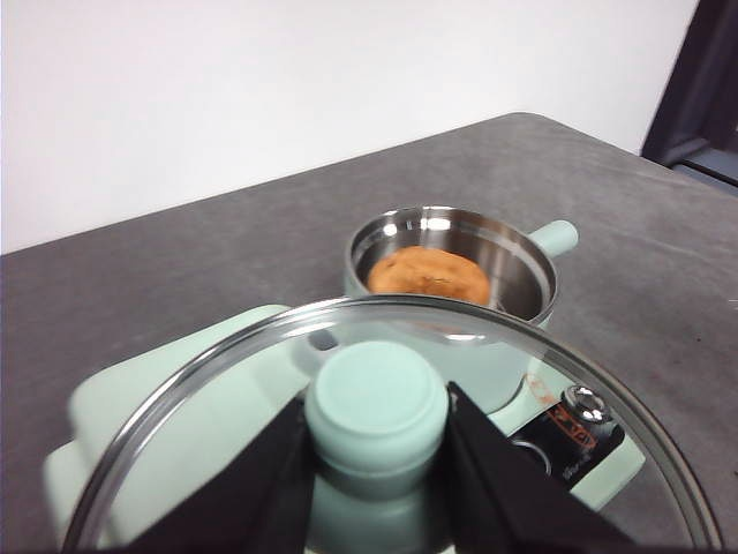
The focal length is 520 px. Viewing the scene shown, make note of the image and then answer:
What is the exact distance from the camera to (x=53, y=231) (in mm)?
600

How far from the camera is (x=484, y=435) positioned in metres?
0.094

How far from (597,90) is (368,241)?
99.2 centimetres

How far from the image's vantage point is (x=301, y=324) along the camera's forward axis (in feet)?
0.643

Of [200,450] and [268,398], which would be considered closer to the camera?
[200,450]

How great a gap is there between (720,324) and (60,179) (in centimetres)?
74.1

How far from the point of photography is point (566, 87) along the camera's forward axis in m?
1.101

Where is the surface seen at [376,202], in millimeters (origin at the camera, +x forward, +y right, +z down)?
(727, -2, -105)

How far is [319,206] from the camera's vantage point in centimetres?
70.7

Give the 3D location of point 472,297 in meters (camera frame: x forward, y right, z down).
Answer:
(0.385, 0.069, 0.014)

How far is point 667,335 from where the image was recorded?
0.561 meters

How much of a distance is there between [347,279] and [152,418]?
0.232 meters

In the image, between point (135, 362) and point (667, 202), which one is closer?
point (135, 362)

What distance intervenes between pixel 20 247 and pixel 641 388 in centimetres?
66.9

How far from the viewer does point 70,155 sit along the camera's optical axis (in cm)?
57.0

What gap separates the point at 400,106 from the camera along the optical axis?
0.835m

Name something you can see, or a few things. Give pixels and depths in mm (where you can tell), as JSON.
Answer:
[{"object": "steel-lined steamer", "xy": [542, 290], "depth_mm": 403}, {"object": "glass lid", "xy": [507, 359]}, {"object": "potato", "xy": [427, 276], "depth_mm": 390}]

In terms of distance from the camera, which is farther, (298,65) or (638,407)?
(298,65)
